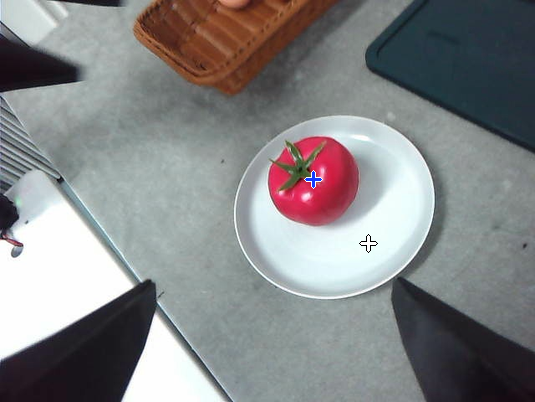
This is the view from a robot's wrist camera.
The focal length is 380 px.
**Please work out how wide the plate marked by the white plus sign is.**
~18.5 centimetres

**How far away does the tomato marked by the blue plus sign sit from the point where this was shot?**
~30.8 centimetres

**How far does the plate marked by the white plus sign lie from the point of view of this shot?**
~33.7 centimetres

